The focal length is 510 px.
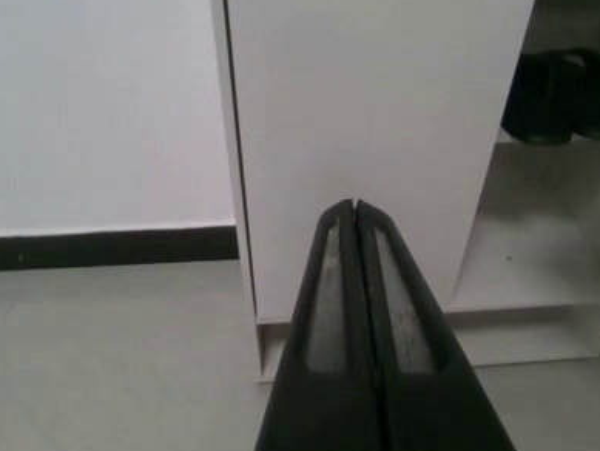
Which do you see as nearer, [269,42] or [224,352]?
[269,42]

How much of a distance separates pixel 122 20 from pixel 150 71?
0.217 feet

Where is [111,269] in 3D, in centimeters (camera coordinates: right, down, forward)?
(-30.6, 7.2, 83.3)

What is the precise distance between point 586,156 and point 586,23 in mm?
172

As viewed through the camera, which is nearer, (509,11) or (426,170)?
(509,11)

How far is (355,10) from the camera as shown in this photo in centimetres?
37.3

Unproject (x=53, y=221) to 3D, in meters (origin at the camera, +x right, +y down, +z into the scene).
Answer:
(-0.377, -0.005, 0.785)

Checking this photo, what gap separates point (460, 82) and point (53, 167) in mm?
574

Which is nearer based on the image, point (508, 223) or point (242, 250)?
point (242, 250)

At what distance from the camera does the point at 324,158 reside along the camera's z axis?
1.483ft

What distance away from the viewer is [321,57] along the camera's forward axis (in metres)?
0.39

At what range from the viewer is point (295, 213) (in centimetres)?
48.8

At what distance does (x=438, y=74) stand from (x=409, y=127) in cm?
5.0

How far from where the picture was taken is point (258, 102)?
1.344 feet

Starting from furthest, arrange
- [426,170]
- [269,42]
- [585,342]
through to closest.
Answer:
1. [585,342]
2. [426,170]
3. [269,42]

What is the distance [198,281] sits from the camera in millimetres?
811

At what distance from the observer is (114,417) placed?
25.71 inches

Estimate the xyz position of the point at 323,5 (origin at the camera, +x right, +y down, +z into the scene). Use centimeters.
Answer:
(1.7, -15.8, 36.9)

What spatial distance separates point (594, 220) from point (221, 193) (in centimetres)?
53.0

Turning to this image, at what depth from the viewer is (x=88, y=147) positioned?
2.338ft

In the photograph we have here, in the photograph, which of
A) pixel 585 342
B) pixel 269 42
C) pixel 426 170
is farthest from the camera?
pixel 585 342

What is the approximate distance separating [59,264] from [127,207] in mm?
161

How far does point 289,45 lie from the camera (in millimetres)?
384
